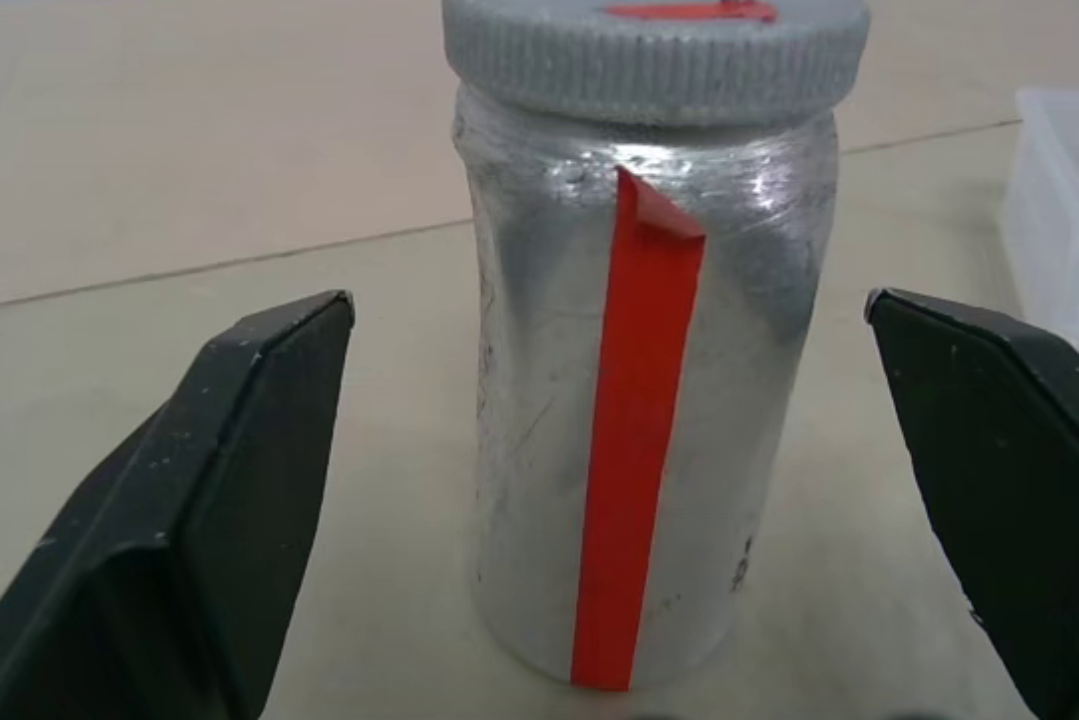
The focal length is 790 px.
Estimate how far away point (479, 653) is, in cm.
12.9
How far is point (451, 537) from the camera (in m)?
0.145
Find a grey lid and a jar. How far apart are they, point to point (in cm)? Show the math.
Grey lid: at (529, 34), depth ≈ 7.5 cm
Jar: at (667, 72), depth ≈ 7.4 cm
Gap across the image ≈ 1.3 cm
Depth gap = 7.5 − 7.4 = 0.1 cm
Straight-line distance = √(gap across the image² + depth gap²) = √(1.3² + 0.1²) = 1.3 cm
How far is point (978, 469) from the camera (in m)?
0.078
